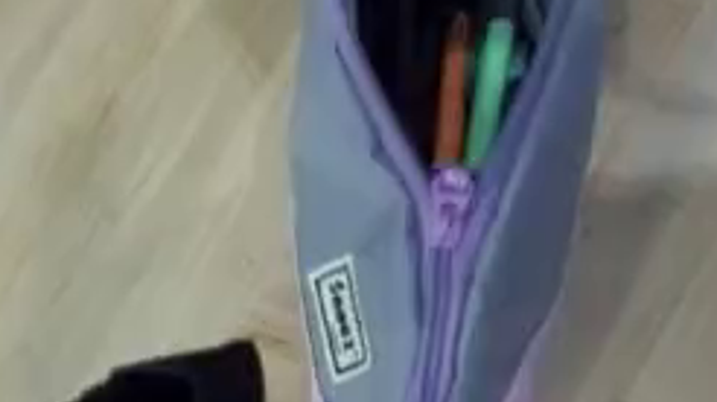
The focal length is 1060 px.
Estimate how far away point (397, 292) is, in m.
0.321
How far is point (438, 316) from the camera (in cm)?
31.1
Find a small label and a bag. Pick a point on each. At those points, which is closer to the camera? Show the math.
Small label: at (333, 281), depth: about 35.3 cm
Bag: at (429, 237), depth: about 31.1 cm
Compare the depths: 31.1 < 35.3
Closer to the camera: bag
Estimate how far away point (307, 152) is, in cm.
35.1
